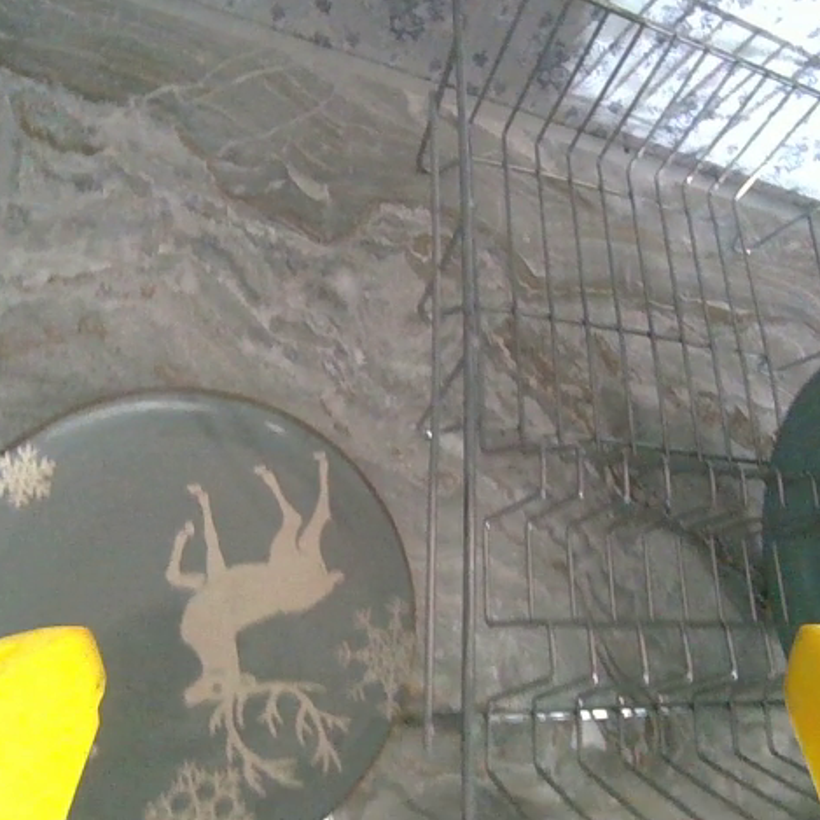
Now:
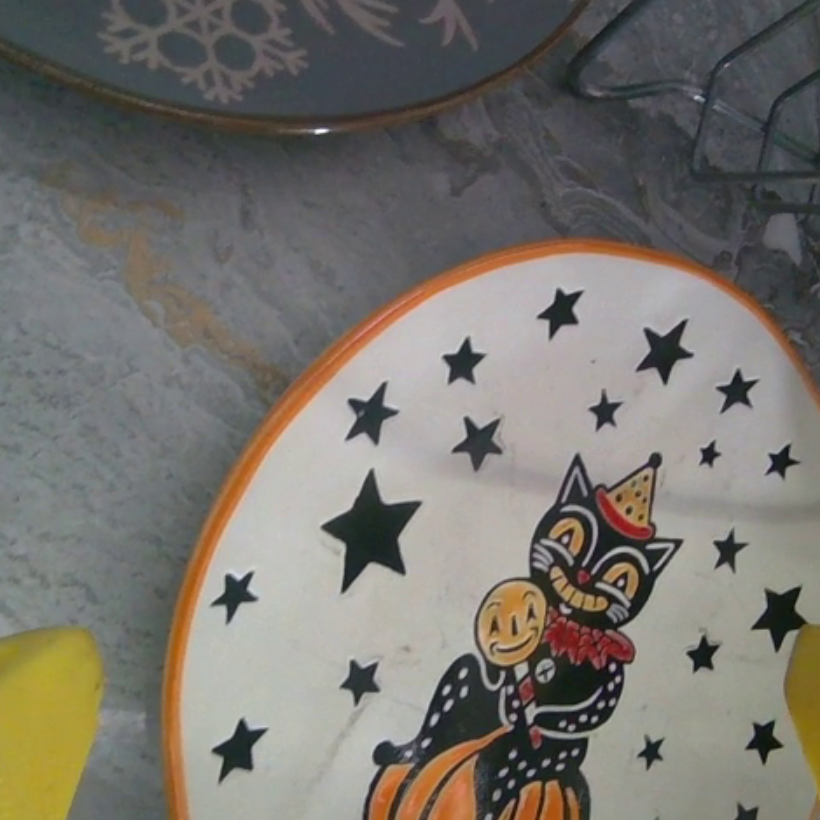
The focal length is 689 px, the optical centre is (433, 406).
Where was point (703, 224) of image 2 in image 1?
[523, 758]
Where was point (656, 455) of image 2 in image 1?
out of view
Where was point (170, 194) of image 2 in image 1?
out of view
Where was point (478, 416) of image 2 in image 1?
out of view
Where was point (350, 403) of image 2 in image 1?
out of view
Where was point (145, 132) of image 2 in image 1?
out of view
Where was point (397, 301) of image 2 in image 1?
out of view
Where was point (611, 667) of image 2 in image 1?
out of view
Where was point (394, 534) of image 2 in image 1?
out of view
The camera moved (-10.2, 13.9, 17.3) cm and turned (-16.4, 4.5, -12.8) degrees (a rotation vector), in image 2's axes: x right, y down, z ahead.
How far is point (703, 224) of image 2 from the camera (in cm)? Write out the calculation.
Match in image 1: (523, 758)
Lens distortion: small
Corrected for the turn = (523, 758) rotated by (16.4, -4.5, 12.8) degrees = (411, 540)
Shift in y = 540 - 224 = 316 px
Pixels from centre = 540 - 406 = 134 px
Depth = (focal length * move down - pixels from centre * move ahead) / shift = (689 * 13.9 - 134 * 17.3) / 316 = (9577.1 - 2318.2) / 316 = 7258.9 / 316 = 23.0 cm
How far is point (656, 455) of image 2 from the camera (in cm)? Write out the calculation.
Match in image 1: out of view, so can't triangulate
Depth ≈ 20.1 cm
